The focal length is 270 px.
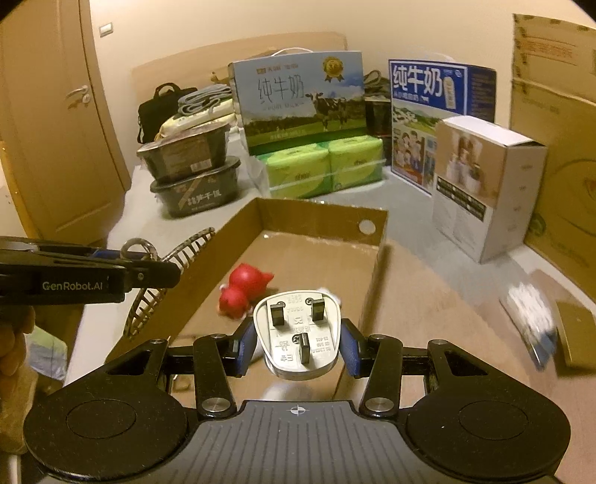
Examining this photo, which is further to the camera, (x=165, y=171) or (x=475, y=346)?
(x=165, y=171)

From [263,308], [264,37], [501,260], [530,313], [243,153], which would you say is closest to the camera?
[263,308]

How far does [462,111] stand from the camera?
0.356 metres

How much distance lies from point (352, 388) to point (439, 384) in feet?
0.666

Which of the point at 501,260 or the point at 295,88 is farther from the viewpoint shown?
the point at 295,88

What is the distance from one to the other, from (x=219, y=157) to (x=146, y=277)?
17.83 inches

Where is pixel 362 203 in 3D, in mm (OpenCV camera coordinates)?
(127, -107, 519)

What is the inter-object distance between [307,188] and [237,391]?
399 millimetres

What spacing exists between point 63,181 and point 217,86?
1.170m

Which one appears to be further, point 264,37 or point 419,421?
point 264,37

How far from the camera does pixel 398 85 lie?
474 millimetres

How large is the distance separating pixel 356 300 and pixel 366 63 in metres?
1.646

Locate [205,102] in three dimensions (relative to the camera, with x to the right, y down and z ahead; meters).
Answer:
(-0.376, -0.652, 0.990)

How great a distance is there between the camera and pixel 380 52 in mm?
1206

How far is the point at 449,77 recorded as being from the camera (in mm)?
346

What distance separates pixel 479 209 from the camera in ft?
1.046

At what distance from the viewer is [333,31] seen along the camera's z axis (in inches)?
52.79

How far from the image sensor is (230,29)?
116.7cm

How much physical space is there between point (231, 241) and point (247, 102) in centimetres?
27.8

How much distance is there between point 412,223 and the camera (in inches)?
17.57

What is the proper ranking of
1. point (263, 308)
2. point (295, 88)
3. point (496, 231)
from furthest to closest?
point (295, 88), point (496, 231), point (263, 308)

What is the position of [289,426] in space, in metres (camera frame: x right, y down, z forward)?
(-0.001, 0.035, 0.051)

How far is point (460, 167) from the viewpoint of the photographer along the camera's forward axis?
1.084ft
